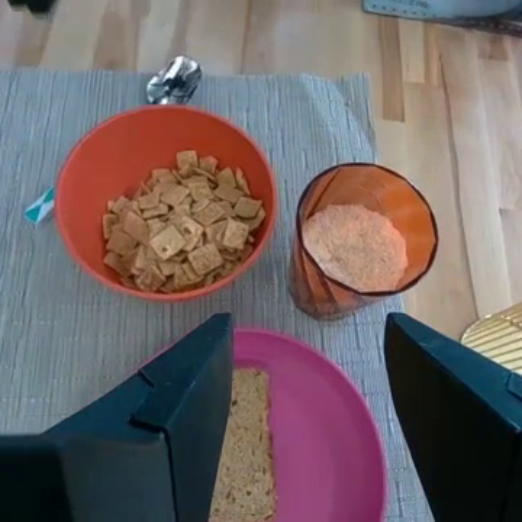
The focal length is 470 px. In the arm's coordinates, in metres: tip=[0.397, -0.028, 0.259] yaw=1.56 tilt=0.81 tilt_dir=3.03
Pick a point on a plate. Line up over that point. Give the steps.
Plate: pixel (300, 406)
Where the gripper would land: (254, 437)
Offset right in the picture ≈ 0.034 m
Offset up in the picture ≈ 0.023 m
Picture right, in the arm's axes = (cos(yaw), sin(yaw)) = (cos(1.56), sin(1.56)) = (0.011, 1.000)
Picture up, in the arm's axes = (-sin(yaw), cos(yaw)) = (-1.000, 0.011)
Move = offset right * picture right + offset up * picture up = 0.034 * (0.011, 1.000) + 0.023 * (-1.000, 0.011) = (-0.023, 0.034) m
Goal = tip + move = (0.397, -0.028) + (-0.023, 0.034) = (0.374, 0.006) m
Distance to move = sqrt((-0.023)^2 + 0.034^2) = 0.041 m
Lined up already (within 0.02 m)? 0.041 >= 0.02, so no
